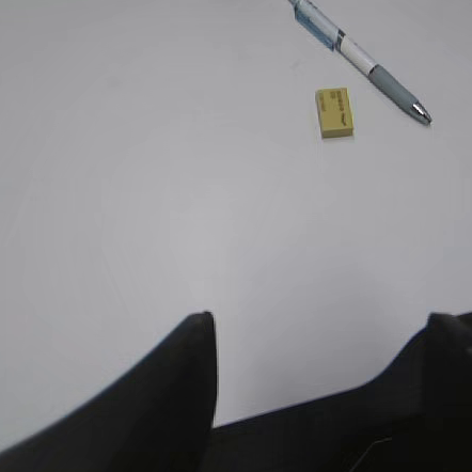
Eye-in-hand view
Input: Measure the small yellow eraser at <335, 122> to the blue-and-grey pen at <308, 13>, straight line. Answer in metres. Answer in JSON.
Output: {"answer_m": 0.094}
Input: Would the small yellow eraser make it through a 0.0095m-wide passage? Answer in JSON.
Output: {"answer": false}
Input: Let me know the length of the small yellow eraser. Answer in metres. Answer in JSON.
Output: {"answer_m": 0.033}
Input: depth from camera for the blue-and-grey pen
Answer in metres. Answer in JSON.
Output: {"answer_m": 0.386}
